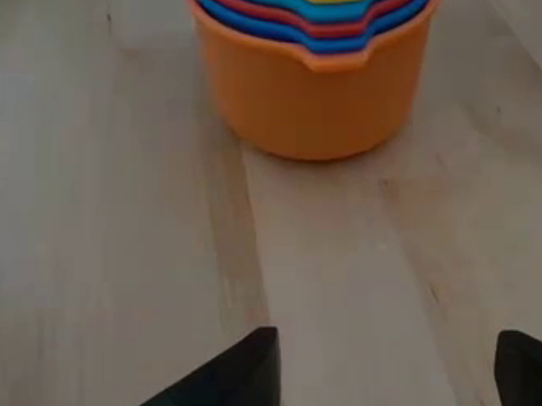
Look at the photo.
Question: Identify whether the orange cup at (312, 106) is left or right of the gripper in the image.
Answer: Looks like left.

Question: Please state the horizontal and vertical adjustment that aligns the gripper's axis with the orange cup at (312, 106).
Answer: Go 0.9 in to the left and 1.8 in up.

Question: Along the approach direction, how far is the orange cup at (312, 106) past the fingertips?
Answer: 2.9 in ahead.

